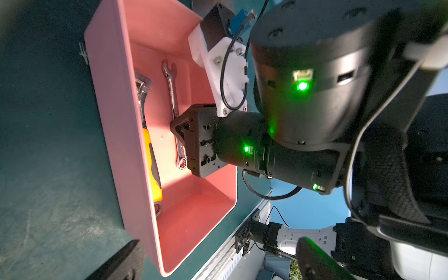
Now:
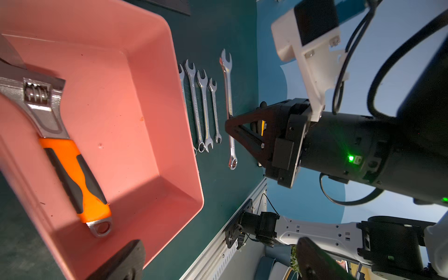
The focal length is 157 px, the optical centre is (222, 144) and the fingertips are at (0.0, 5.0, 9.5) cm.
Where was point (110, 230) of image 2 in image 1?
[160, 212]
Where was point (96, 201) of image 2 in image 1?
[156, 184]
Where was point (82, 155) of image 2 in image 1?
[151, 143]
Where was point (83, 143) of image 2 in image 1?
[152, 134]
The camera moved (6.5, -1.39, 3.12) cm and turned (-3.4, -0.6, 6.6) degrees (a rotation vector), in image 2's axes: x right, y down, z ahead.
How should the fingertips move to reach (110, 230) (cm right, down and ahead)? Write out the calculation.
Same point in image 1: (160, 212)
Lens distortion: small
With the camera's turn undone = (160, 212) rotated by (3.4, 0.6, -6.6) degrees = (171, 207)
Disparity in x = 171 - 110 = 61 px
Pixels from centre = 171 - 222 = -51 px
Depth = (focal length × move right - pixels from centre × move ahead) / disparity = (157 × 6.5 - (-51) × 3.12) / 61 = (1020.5 - (-159.12)) / 61 = 1179.62 / 61 = 19.3 cm
Right of the camera ≈ -13.8 cm
Down from the camera ≈ 9.9 cm
From the fingertips = (right, down, depth) - fingertips = (-13.8, 9.9, 19.3) - (0.0, 5.0, 9.5) = (-13.8, 4.9, 9.8) cm
Between the fingers? no
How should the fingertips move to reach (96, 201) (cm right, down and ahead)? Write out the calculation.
Same point in image 1: (156, 184)
Lens distortion: small
With the camera's turn undone = (156, 184) rotated by (3.4, 0.6, -6.6) degrees = (163, 181)
Disparity in x = 163 - 96 = 67 px
Pixels from centre = 163 - 222 = -59 px
Depth = (focal length × move right - pixels from centre × move ahead) / disparity = (157 × 6.5 - (-59) × 3.12) / 67 = (1020.5 - (-184.08)) / 67 = 1204.58 / 67 = 18.0 cm
Right of the camera ≈ -14.5 cm
Down from the camera ≈ 6.0 cm
From the fingertips = (right, down, depth) - fingertips = (-14.5, 6.0, 18.0) - (0.0, 5.0, 9.5) = (-14.5, 1.0, 8.5) cm
Between the fingers? no
